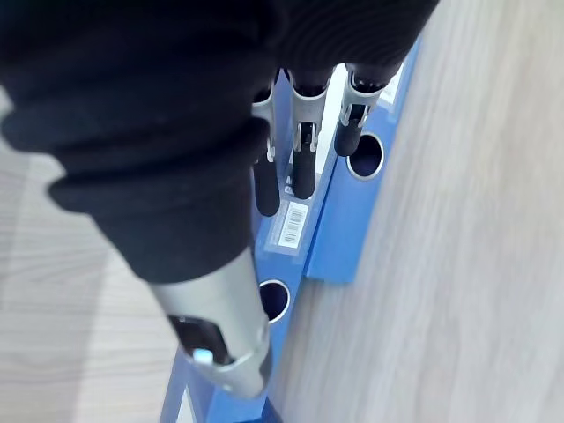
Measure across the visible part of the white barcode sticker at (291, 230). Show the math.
Actual span ≈ 2.8 cm
Edges: (287, 247), (299, 203)
Apparent span = √((299 − 287)² + (247 − 203)²) = 46 px
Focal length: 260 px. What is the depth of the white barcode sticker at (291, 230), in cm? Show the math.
Distance from the camera = focal length × actual span / apparent span = 260 × 2.8 / 46 = 15.8 cm
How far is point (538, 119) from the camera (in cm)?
12.2
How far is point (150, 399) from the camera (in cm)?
31.7
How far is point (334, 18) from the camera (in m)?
0.054
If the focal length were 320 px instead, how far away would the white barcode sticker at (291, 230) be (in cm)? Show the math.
Distance from the camera = focal length × actual span / apparent span = 320 × 2.8 / 46 = 19.5 cm
